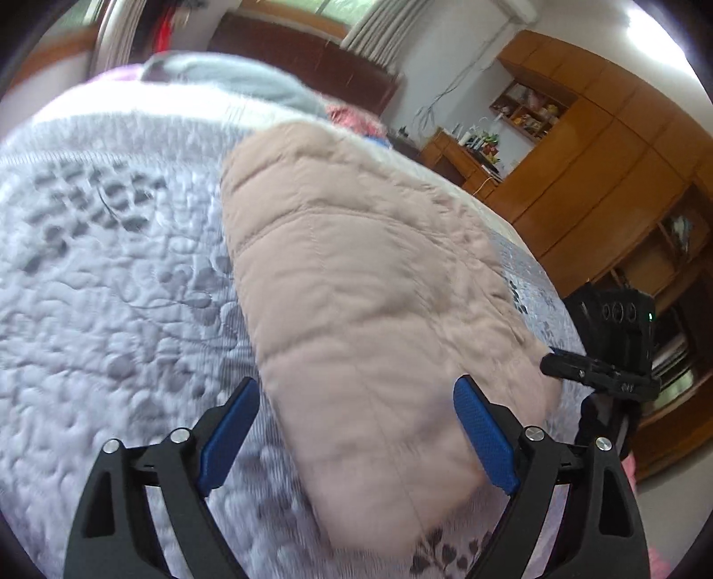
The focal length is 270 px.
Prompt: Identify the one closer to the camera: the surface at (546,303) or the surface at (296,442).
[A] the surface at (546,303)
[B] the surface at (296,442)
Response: B

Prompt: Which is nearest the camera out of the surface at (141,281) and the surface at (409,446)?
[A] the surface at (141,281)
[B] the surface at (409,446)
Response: B

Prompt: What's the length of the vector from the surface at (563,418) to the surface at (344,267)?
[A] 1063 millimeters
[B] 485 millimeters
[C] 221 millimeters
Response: B

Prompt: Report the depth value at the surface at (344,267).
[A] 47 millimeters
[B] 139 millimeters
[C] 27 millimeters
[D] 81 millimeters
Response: B

